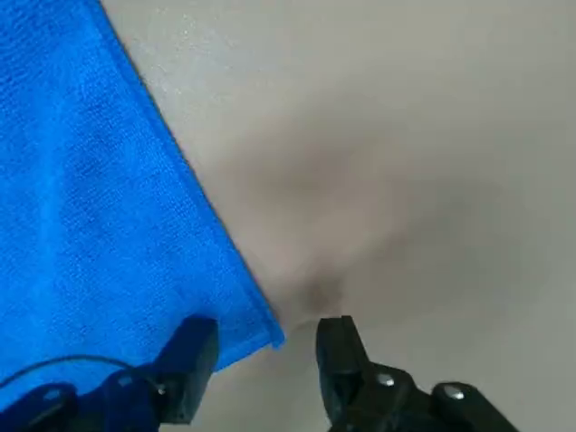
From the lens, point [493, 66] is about 14.2 centimeters away.
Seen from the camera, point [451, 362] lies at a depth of 17.9 centimeters.
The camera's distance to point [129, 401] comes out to 8.7 centimeters.
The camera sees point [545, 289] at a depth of 16.9 centimeters.
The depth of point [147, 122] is 14.4 centimeters.
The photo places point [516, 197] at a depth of 15.7 centimeters.
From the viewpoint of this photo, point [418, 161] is 15.2 centimeters away.
